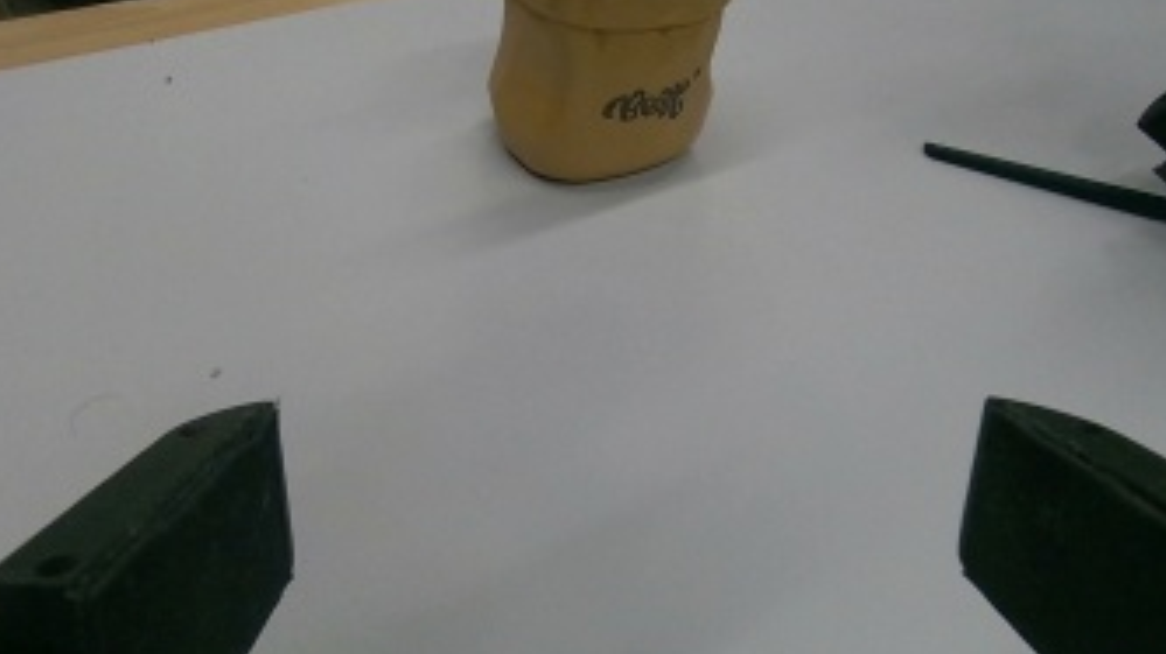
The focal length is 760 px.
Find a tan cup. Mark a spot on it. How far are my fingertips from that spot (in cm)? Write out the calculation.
Where the fingertips would meet: at (612, 438), depth ~ 11.4 cm
Tan cup: at (611, 75), depth ~ 25.4 cm
Ahead = object depth - fingertip depth = 25.4 - 11.4 = 14.0 cm
Right of the fingertips ~ 1.2 cm
Down from the fingertips ~ -11.2 cm
Straight-line distance = sqrt(ahead**2 + right**2 + down**2) = sqrt(14.0**2 + 1.2**2 + (-11.2)**2) = 18.0 cm
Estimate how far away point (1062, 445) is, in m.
0.080
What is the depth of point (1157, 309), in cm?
26.0
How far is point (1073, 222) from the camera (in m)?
0.290
